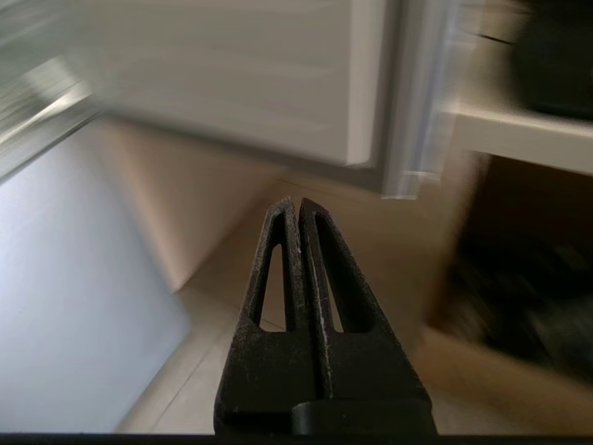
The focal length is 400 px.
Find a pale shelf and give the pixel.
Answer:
(552, 139)

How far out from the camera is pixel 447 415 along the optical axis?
0.932m

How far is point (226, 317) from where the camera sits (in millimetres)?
1188

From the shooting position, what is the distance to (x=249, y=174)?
4.936 ft

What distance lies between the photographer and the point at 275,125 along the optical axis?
18.46 inches
